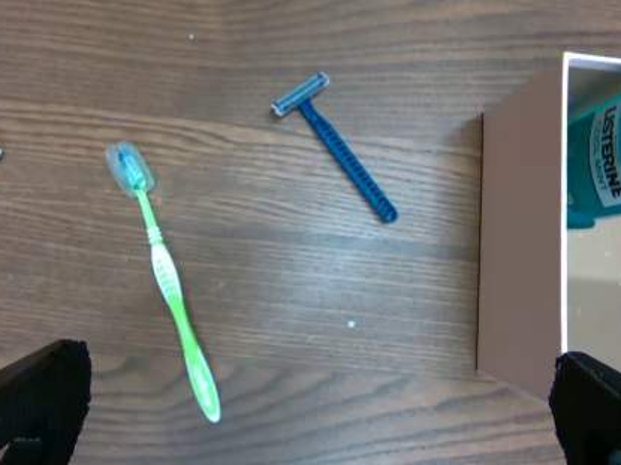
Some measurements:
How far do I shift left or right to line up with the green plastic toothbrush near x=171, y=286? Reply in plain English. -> Measured sideways from the fingers, the position of the green plastic toothbrush near x=171, y=286 is 93 mm left.
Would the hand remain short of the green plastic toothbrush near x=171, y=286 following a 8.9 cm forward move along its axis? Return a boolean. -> true
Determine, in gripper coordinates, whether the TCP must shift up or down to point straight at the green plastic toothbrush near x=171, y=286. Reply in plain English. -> For pointing at the green plastic toothbrush near x=171, y=286, the required vertical shift in the tool frame is down.
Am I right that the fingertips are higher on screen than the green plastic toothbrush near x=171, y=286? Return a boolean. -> False.
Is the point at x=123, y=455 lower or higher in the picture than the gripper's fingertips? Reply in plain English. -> The point at x=123, y=455 is lower in the picture.
